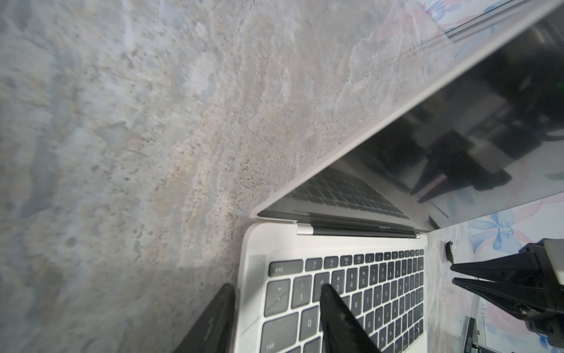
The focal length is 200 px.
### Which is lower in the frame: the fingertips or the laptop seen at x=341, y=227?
The fingertips

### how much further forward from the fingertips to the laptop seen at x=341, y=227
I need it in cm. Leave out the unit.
5.5

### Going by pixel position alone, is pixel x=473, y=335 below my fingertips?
Yes

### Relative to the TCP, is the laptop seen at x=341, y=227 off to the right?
Yes

